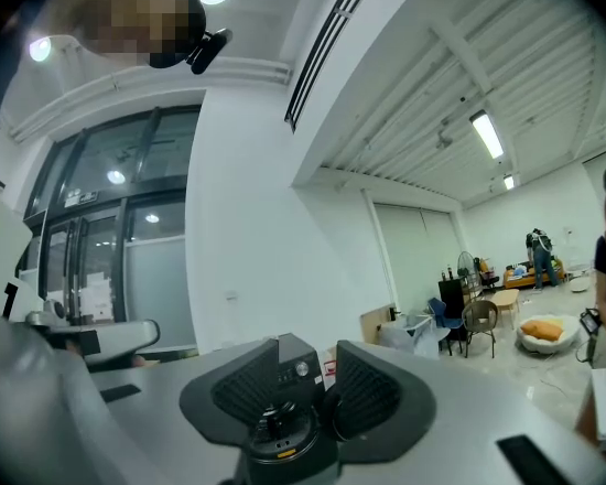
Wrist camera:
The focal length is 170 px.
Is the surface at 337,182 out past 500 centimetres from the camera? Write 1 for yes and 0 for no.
0
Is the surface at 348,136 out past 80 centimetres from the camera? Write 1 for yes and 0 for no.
1
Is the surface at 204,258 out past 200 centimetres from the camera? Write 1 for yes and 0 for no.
0
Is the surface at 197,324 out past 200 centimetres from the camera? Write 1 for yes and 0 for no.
0
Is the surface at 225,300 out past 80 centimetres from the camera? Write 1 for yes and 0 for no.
1
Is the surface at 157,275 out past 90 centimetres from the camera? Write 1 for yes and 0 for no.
1
